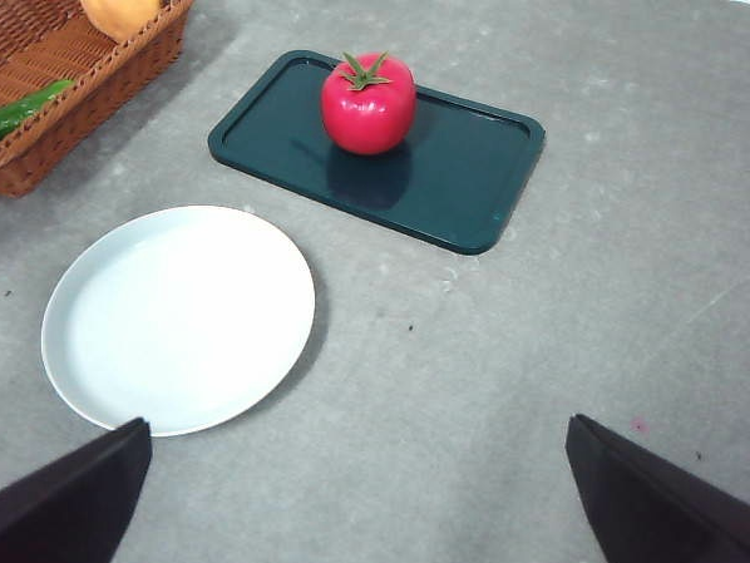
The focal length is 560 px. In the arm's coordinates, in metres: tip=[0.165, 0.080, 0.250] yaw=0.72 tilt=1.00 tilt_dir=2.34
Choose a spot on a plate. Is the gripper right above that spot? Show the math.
Plate: pixel (178, 320)
Where the gripper would land: below the picture
Error right in the picture ≈ -0.143 m
Error up in the picture ≈ 0.175 m
Picture right, in the arm's axes = (cos(yaw), sin(yaw)) = (cos(0.72), sin(0.72)) = (0.752, 0.659)
Picture up, in the arm's axes = (-sin(yaw), cos(yaw)) = (-0.659, 0.752)
Move = error right × picture right + error up × picture up = -0.143 × (0.752, 0.659) + 0.175 × (-0.659, 0.752) = (-0.223, 0.037) m
New position = tip + move = (0.165, 0.080) + (-0.223, 0.037) = (-0.058, 0.117) m
Length of the move = √((-0.223)² + 0.037²) = 0.226 m
Lined up (within 0.02 m)? 0.226 ≥ 0.02, so no
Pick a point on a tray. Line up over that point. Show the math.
Tray: pixel (474, 177)
Where the gripper would land: below the picture
Error right in the picture ≈ 0.081 m
Error up in the picture ≈ 0.314 m
Picture right, in the arm's axes = (cos(yaw), sin(yaw)) = (cos(0.72), sin(0.72)) = (0.752, 0.659)
Picture up, in the arm's axes = (-sin(yaw), cos(yaw)) = (-0.659, 0.752)
Move = error right × picture right + error up × picture up = 0.081 × (0.752, 0.659) + 0.314 × (-0.659, 0.752) = (-0.146, 0.290) m
New position = tip + move = (0.165, 0.080) + (-0.146, 0.290) = (0.019, 0.370) m
Length of the move = √((-0.146)² + 0.290²) = 0.325 m
Already lined up (within 0.02 m)? 0.325 ≥ 0.02, so no
